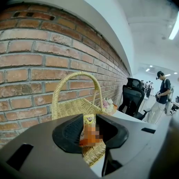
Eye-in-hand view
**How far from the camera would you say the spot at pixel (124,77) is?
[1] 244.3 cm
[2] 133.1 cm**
[2]

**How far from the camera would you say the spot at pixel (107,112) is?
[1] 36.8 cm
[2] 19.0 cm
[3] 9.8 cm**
[1]

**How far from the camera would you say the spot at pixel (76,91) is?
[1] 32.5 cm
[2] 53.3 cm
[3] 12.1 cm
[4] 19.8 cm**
[1]

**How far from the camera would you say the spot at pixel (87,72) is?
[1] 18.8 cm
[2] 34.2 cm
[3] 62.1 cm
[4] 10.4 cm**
[2]

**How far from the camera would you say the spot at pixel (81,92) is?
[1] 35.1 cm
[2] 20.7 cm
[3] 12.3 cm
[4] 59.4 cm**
[1]

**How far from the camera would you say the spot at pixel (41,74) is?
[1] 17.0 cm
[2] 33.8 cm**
[1]

